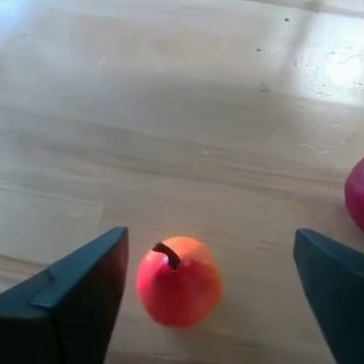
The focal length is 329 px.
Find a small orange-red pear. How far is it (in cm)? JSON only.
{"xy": [177, 281], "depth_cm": 11.0}
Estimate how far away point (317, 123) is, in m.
0.182
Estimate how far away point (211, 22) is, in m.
0.216
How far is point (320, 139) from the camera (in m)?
0.176
